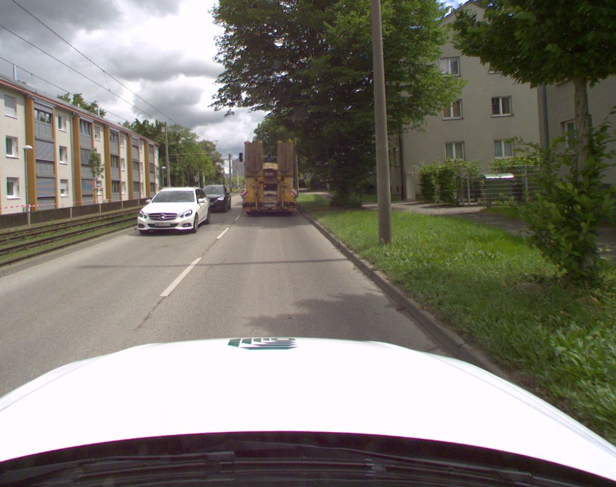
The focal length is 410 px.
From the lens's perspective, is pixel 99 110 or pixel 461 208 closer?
pixel 461 208

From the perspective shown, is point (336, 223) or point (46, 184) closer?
point (336, 223)

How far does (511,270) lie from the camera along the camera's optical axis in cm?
558

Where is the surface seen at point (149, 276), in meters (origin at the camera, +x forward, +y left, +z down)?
(6.87, 2.73, 0.56)

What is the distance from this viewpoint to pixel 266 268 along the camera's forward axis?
24.8 feet

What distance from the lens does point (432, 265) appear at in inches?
242

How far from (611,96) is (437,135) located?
42.1ft

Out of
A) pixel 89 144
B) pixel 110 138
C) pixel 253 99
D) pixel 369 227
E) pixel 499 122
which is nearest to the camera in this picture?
pixel 369 227

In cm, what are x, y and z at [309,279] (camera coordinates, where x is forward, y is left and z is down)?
(673, 3, 54)

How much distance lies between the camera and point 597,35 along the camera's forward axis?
3903 mm

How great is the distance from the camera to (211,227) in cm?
1464

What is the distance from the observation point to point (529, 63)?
460 cm

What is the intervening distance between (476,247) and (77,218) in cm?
2188

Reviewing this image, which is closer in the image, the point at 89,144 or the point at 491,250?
the point at 491,250

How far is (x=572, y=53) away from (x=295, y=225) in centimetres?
1138

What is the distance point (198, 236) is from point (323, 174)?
895 centimetres

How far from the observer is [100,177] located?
37.8m

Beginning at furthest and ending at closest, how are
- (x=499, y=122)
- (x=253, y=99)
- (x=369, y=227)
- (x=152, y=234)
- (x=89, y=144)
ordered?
(x=89, y=144) → (x=499, y=122) → (x=253, y=99) → (x=152, y=234) → (x=369, y=227)

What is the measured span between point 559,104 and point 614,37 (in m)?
14.0

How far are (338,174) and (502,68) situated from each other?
16.5 meters

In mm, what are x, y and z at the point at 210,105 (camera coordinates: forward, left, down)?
(22844, 5799, -7941)

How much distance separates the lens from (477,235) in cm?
878

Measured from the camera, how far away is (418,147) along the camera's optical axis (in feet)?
83.7
